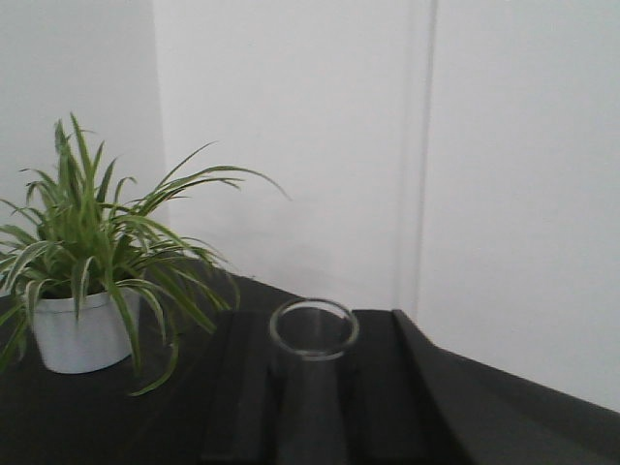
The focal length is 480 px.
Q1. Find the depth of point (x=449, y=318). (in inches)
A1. 30.7 in

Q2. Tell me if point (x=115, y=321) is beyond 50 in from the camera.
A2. No

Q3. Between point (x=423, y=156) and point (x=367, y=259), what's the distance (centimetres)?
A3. 21.8 cm

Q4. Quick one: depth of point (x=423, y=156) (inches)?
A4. 29.8 in

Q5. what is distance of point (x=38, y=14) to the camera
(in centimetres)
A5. 99.1 cm

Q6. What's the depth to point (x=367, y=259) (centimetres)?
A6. 86.8 cm

